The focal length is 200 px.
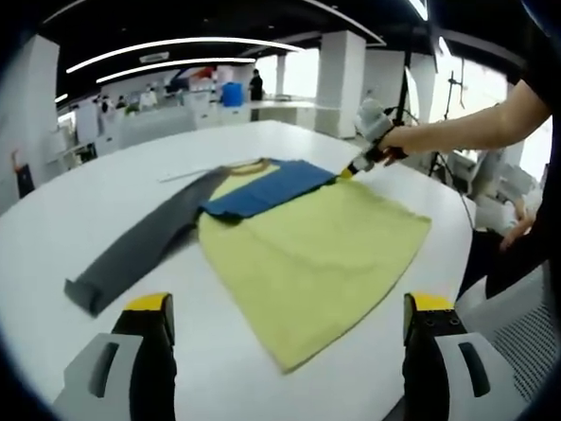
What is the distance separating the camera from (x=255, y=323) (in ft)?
0.584

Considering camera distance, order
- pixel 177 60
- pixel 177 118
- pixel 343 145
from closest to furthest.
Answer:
pixel 343 145, pixel 177 118, pixel 177 60

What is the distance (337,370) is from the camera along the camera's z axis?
13.5 centimetres

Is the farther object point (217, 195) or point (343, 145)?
point (343, 145)

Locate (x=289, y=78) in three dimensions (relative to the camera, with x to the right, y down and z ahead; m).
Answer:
(0.227, -4.043, 5.188)

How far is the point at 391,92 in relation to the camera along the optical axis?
142.71 inches

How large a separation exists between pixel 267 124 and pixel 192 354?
44.70 inches

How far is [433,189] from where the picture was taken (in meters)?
0.473

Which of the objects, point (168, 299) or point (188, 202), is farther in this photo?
point (188, 202)

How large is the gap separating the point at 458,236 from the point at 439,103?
15.131 ft

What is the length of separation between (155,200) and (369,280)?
413mm

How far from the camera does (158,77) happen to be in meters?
4.320

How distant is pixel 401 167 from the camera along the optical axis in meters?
0.601

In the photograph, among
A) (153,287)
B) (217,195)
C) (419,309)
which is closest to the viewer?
(419,309)

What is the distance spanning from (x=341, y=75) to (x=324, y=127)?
1.284m

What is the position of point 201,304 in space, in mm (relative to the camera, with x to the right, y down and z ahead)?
(-88, 102, 191)

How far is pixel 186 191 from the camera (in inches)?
15.25

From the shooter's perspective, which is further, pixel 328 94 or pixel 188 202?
pixel 328 94

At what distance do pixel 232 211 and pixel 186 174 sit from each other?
0.231 m

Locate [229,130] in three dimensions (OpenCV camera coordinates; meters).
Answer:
(-0.258, -0.403, 0.932)

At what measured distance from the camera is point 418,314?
0.232 ft

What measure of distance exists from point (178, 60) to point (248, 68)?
240.5cm

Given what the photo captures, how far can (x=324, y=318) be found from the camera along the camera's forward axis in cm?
18.4
